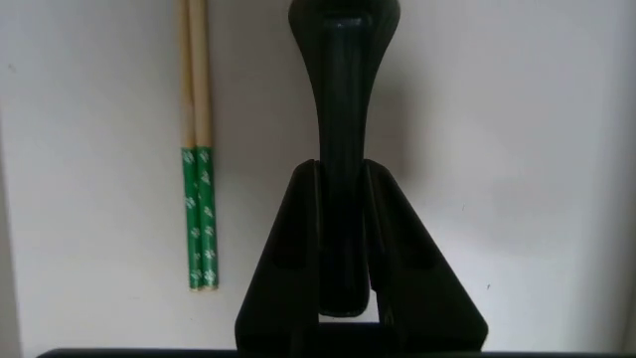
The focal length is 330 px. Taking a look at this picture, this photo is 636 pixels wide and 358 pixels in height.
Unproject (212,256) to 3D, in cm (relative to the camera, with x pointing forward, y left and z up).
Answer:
(16.6, 5.3, -4.0)

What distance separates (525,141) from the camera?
146 millimetres

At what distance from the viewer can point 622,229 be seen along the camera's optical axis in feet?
0.492

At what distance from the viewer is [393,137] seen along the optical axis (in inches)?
5.90

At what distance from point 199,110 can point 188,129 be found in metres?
0.011

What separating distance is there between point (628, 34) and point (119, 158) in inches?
9.12

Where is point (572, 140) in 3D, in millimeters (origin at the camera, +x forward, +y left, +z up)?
(145, -115, 17)

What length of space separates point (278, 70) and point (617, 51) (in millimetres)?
143

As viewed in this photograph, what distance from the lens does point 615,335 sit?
15.9cm

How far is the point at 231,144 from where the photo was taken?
0.516ft

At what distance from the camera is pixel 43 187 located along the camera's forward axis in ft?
0.537

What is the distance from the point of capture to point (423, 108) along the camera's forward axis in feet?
0.479

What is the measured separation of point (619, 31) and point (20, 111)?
272mm

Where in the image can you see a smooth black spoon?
[342,60]

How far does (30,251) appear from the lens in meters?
0.171
